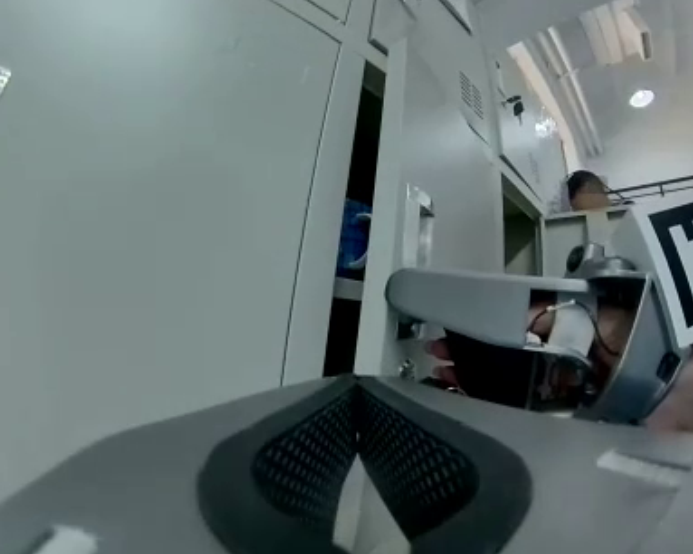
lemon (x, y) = Lemon not found
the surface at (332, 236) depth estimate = 19.6 cm
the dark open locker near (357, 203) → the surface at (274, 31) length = 18.2 cm
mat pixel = Mat not visible
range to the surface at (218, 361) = 15.0 cm
